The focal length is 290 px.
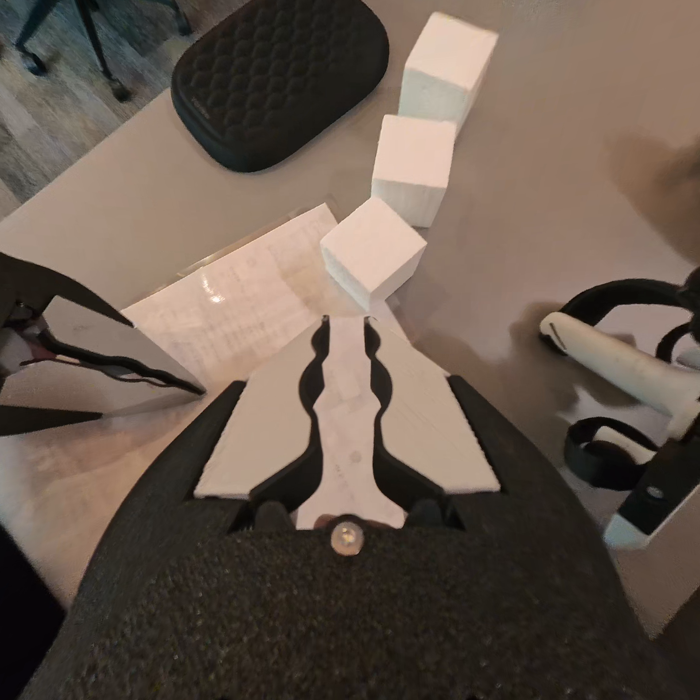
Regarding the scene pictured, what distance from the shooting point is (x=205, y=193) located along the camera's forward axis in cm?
25.1

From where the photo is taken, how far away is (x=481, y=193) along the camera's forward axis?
24.1cm

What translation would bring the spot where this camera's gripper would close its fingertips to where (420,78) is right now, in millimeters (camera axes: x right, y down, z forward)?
(50, -177, 53)

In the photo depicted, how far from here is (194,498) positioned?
6.2cm

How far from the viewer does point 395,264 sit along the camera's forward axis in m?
0.183

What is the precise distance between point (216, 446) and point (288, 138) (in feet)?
0.852

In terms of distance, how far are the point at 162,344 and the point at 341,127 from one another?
23.7 centimetres

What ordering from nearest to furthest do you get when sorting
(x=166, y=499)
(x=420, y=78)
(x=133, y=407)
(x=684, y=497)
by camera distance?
(x=166, y=499)
(x=684, y=497)
(x=133, y=407)
(x=420, y=78)

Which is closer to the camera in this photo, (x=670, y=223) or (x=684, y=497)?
(x=684, y=497)

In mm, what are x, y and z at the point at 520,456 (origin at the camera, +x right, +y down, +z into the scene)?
(41, 26, 71)

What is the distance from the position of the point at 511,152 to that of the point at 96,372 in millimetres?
340

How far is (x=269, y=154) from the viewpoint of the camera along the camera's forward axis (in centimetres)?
24.2

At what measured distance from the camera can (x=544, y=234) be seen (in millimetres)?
234

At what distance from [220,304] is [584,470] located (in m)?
0.271

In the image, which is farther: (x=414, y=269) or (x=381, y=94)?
(x=381, y=94)

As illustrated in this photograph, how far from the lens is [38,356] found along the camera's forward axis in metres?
0.163

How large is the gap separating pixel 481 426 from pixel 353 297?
16.4 cm

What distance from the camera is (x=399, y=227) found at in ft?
0.613

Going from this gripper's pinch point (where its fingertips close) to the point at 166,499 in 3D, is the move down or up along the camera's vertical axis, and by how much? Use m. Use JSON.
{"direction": "down", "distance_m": 0.045}

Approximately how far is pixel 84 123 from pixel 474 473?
1.839m

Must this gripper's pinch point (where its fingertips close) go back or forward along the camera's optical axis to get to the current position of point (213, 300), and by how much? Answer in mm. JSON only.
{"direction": "forward", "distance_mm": 84}

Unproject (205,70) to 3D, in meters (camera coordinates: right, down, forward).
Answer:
(-0.120, -0.232, 0.243)

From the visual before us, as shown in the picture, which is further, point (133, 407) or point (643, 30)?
point (643, 30)

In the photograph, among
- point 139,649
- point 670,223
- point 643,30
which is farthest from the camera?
point 643,30

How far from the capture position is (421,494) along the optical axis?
66 millimetres

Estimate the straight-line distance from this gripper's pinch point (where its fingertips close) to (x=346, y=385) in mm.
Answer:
82

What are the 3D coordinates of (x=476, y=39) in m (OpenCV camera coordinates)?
(0.087, -0.215, 0.203)
